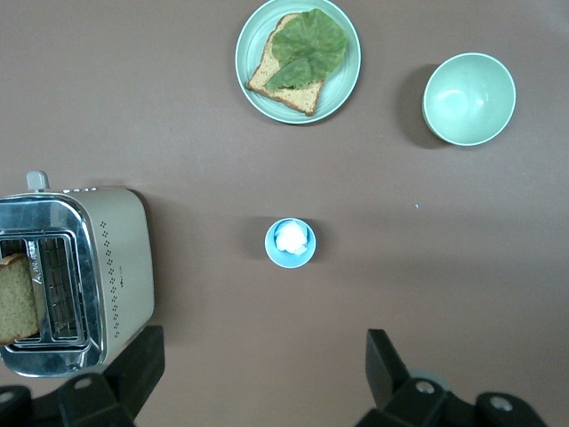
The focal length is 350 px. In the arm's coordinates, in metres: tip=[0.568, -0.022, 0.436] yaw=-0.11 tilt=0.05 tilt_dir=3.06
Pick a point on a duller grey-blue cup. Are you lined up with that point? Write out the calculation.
Duller grey-blue cup: pixel (290, 244)
Going straight down, the gripper lands at: (292, 233)
Gap right in the image: about -0.004 m
Gap up in the image: about -0.018 m
Image right, in the arm's axes = (cos(yaw), sin(yaw)) = (cos(-0.11), sin(-0.11)) = (0.994, -0.110)
Image up, in the arm's axes = (-sin(yaw), cos(yaw)) = (0.110, 0.994)
Move = gap right * image right + gap up * image up = -0.004 * (0.994, -0.110) + (-0.018) * (0.110, 0.994) = (-0.006, -0.017) m
Target = tip + move = (0.568, -0.022) + (-0.006, -0.017) = (0.562, -0.039) m
Distance to move = sqrt((-0.006)^2 + (-0.017)^2) = 0.018 m
Lined up (within 0.02 m)? 0.018 < 0.02, so yes
